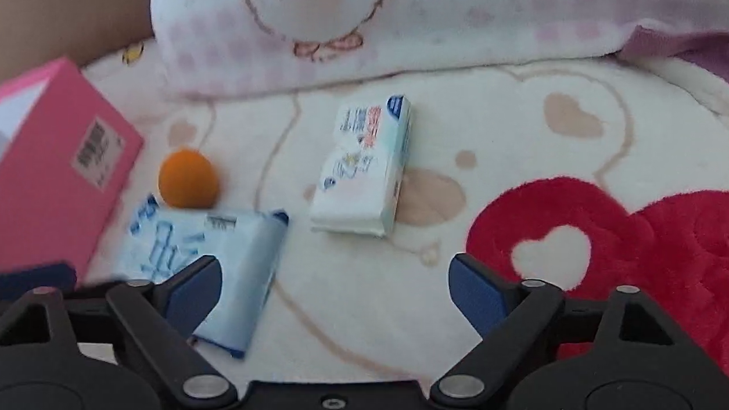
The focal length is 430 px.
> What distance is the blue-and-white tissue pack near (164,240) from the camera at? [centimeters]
25.4
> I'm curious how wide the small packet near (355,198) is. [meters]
0.043
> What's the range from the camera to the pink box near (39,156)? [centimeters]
26.9
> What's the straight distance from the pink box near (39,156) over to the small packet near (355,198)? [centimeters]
23.6
